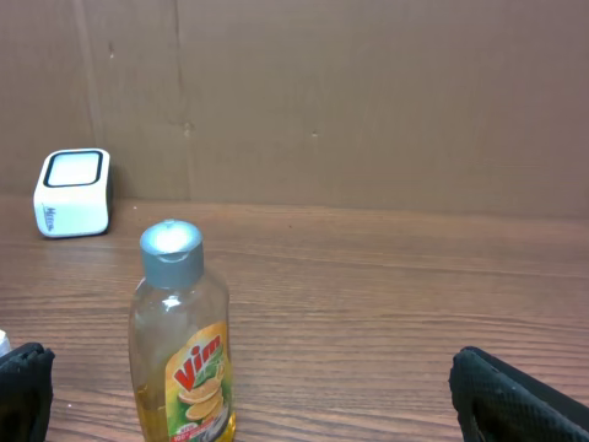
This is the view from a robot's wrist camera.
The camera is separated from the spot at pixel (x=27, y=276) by 42.3 cm.
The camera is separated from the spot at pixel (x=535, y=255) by 52.3 cm.
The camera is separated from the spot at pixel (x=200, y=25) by 52.2 cm.
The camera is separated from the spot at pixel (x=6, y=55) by 54.7 cm.
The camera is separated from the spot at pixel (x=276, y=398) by 30.3 cm.
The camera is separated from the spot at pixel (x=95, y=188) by 50.3 cm.
